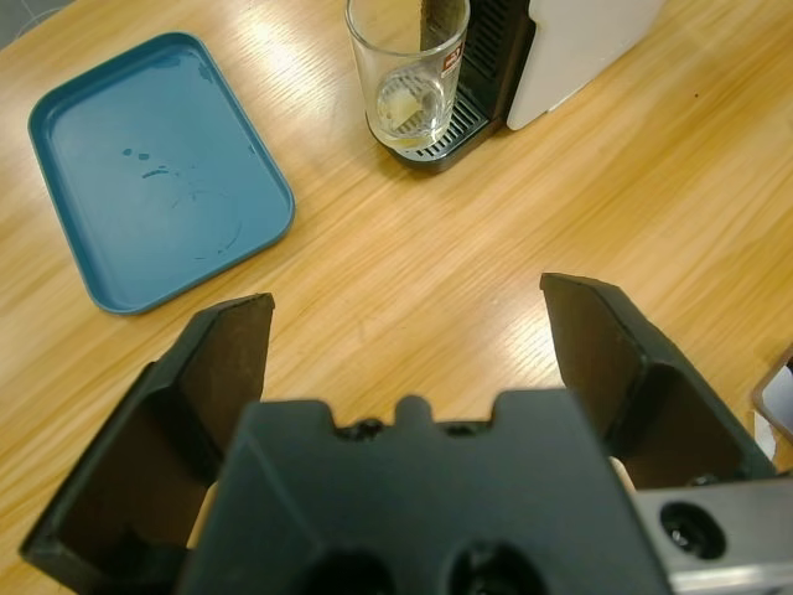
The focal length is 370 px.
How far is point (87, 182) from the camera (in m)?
0.306
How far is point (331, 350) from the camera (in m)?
0.277
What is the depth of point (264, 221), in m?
0.298
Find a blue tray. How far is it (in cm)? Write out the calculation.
Position in the image: (169, 191)
Opposite edges: (60, 221), (248, 120)
Size in the image = sqrt((248 - 60)**2 + (221 - 120)**2) = 213 px
True size ~ 17.2 cm
Depth = focal length * true size / size in the image = 370 * 17.2 / 213 = 29.9 cm
